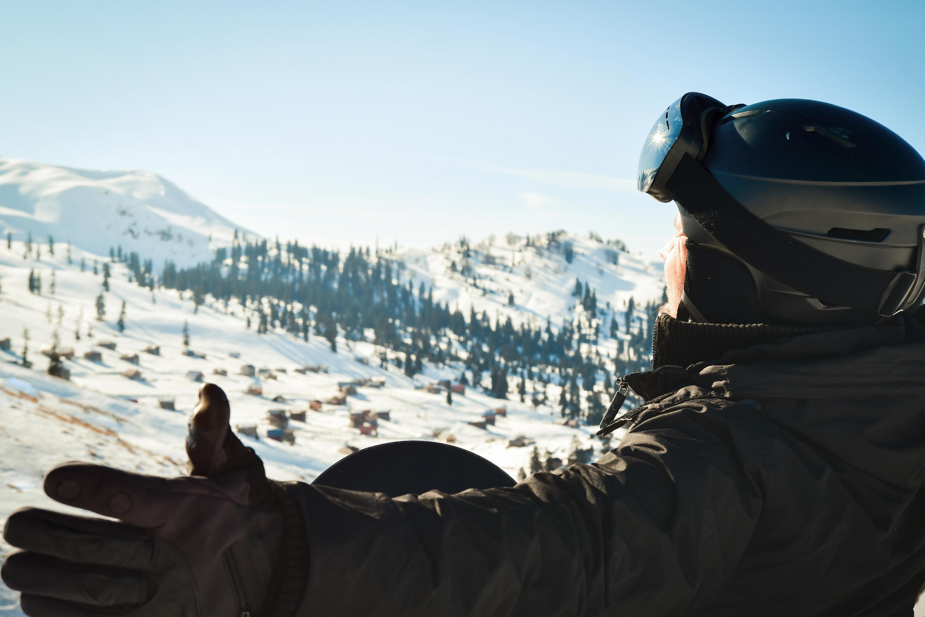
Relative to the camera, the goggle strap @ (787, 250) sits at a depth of 79.1 centimeters.
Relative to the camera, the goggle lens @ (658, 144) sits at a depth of 87.0 centimeters.
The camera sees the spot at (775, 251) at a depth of 79.4 centimeters.
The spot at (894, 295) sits 80.0 centimeters from the camera.
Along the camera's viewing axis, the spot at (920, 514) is 75.6 centimeters out.
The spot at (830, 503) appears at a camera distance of 70.1 centimeters.
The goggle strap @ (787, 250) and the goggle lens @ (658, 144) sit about 17.8 centimeters from each other.
